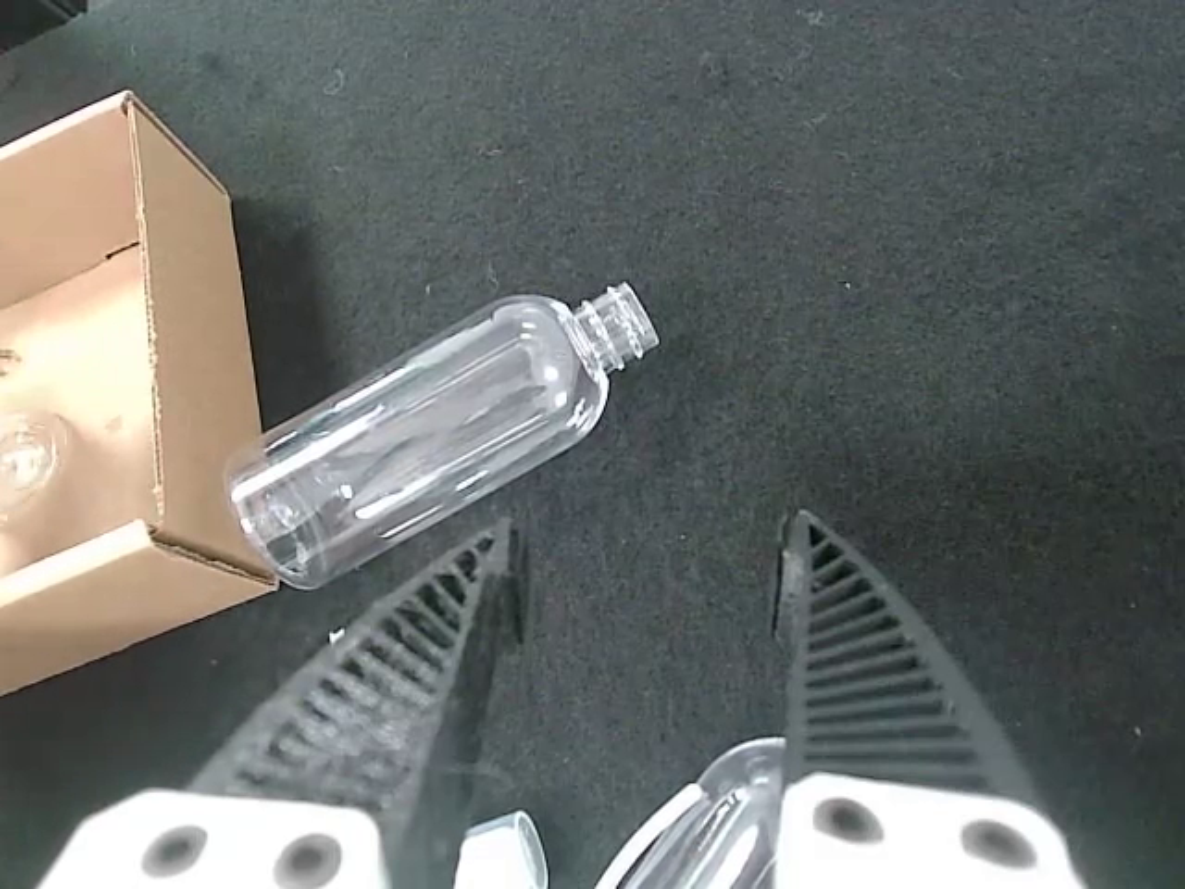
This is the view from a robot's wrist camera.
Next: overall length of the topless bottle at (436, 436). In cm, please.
11.0 cm
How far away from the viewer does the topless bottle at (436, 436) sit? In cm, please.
20.3 cm
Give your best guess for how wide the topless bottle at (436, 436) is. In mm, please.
40 mm
